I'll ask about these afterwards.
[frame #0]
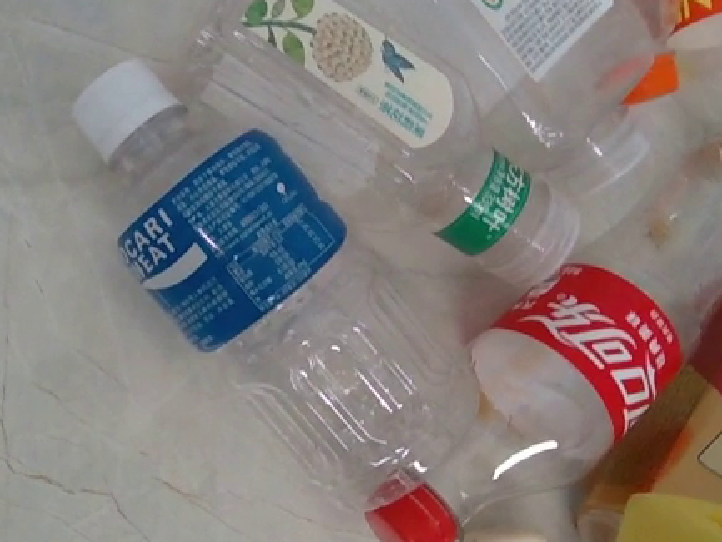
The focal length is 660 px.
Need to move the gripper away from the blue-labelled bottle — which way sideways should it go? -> Right
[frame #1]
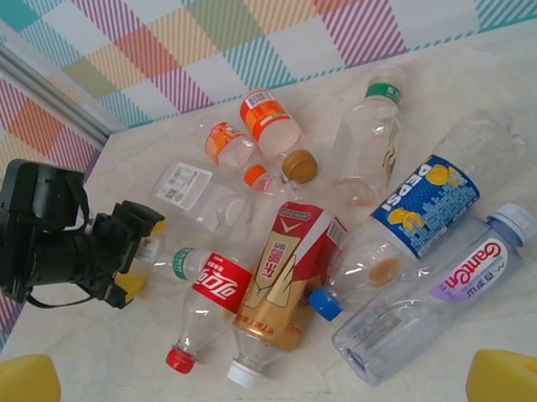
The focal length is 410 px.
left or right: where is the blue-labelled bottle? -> Right
